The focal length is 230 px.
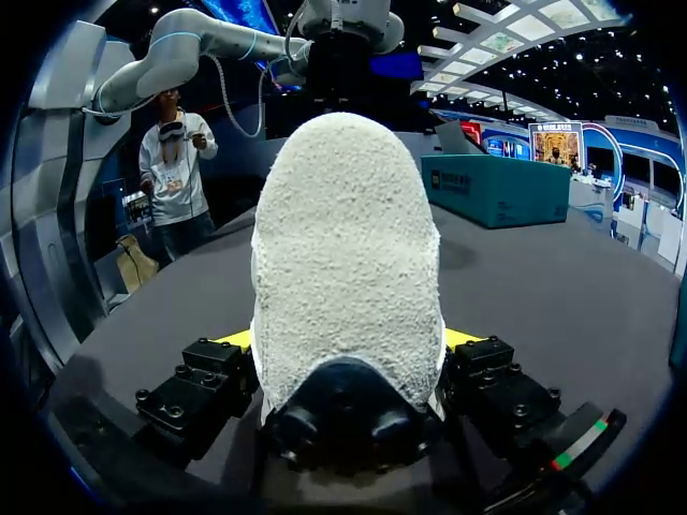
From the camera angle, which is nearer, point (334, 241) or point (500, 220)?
point (334, 241)

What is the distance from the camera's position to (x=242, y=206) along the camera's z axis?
7.884 feet

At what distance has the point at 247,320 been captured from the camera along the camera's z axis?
0.187 m

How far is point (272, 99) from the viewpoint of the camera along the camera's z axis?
2.196 m

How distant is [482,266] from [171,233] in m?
1.499

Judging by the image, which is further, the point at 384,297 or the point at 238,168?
the point at 238,168

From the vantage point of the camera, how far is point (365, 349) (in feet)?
0.203

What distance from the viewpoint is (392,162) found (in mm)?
72

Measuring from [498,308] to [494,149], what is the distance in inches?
244.16

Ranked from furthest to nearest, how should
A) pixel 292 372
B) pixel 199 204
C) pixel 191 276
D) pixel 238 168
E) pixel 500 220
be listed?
pixel 238 168 > pixel 199 204 > pixel 500 220 > pixel 191 276 > pixel 292 372

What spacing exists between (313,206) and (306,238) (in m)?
0.010

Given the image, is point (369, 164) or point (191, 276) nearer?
point (369, 164)

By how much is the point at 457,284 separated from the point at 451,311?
5.0cm

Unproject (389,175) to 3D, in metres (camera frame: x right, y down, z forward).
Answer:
(0.013, -0.024, 0.072)

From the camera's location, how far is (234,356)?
0.069 m

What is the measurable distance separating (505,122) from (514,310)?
6865 millimetres

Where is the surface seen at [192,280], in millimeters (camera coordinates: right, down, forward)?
(-223, 48, 269)

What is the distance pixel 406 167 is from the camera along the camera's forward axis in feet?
0.240

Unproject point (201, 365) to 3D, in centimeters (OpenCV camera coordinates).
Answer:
(-5.2, 4.2, 6.0)

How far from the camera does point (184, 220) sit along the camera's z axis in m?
1.104

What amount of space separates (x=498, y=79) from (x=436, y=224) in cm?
666.8

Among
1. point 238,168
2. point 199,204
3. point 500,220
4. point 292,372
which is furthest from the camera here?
point 238,168

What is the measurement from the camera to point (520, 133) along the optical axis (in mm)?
4399
